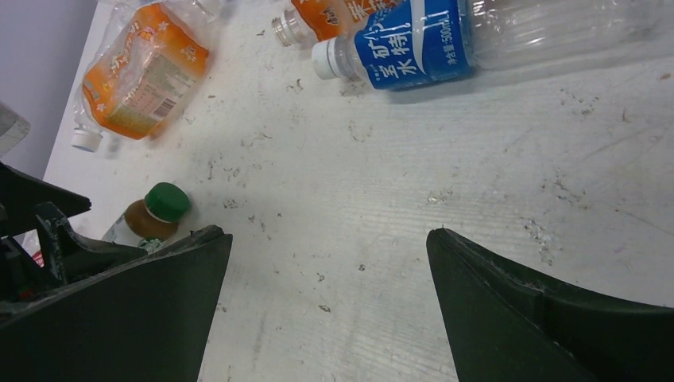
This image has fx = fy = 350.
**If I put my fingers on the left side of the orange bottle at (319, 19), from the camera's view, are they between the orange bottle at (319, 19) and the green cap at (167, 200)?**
yes

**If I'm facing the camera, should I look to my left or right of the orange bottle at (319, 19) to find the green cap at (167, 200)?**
right

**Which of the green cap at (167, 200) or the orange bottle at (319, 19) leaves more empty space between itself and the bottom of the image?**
the orange bottle

